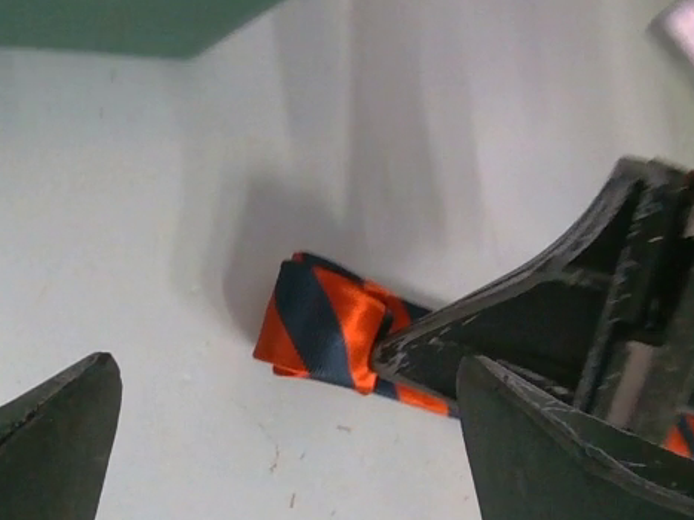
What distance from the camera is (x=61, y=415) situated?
0.355 feet

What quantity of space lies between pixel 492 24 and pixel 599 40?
0.10 meters

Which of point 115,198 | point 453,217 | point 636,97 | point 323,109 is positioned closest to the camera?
point 115,198

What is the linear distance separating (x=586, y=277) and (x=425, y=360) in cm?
6.7

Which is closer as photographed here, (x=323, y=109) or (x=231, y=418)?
(x=231, y=418)

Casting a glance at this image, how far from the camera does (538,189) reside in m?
0.37

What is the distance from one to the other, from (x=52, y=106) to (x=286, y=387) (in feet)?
0.45

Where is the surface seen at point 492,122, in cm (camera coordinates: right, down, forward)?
(7.6, -7.2, 34.8)

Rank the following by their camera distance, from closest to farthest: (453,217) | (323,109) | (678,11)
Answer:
(678,11), (323,109), (453,217)

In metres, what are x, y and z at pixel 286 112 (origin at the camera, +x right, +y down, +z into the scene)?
(-0.026, -0.062, 0.269)

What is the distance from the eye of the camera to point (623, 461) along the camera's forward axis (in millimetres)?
86

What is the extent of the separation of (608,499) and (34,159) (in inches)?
7.74

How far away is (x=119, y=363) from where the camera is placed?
0.22 m

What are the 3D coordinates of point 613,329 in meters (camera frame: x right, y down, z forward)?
(0.083, 0.022, 0.208)

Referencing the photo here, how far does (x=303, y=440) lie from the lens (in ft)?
0.85

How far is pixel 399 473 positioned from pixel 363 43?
0.20m

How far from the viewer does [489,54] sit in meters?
0.35

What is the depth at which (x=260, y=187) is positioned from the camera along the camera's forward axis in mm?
259

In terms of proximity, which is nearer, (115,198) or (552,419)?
(552,419)

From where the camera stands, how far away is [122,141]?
0.23m

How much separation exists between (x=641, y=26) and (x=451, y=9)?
181 millimetres

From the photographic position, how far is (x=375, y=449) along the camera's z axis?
28.3 centimetres

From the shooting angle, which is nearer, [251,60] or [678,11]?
[678,11]
